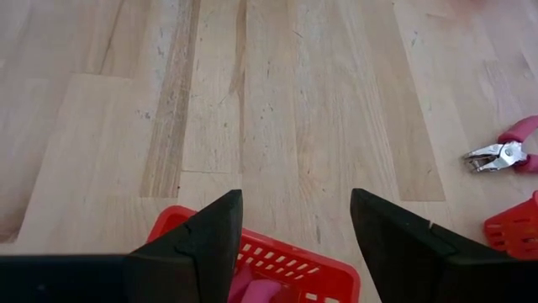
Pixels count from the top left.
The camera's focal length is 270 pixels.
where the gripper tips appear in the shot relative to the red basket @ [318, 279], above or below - Above.
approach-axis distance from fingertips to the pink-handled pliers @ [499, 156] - 6 inches.
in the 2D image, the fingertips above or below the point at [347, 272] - Above.
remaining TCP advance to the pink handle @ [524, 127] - 7 inches.
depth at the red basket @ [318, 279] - 6 inches.
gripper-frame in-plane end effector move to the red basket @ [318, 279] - Right 1 inch, down 3 inches.
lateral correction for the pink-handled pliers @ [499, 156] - Right.
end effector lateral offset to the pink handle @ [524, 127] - Right 10 inches.
